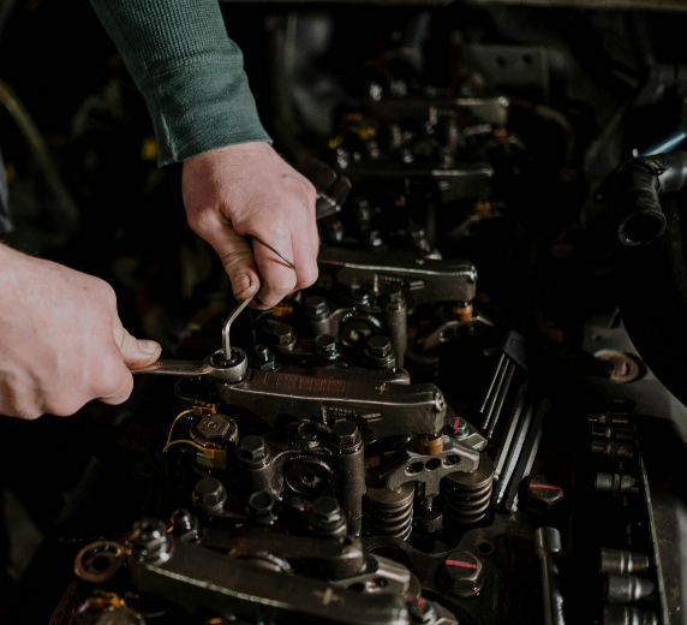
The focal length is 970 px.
Judging from the image, the oily metal component located at (339,402) is about 17 cm long.
The width across the shiny bolt located at (464,573) works out to 3 cm.
The estimated width of the oily metal component located at (339,402) is 4 cm.
The metal rod located at (502,398) sits 82 cm from the camera.
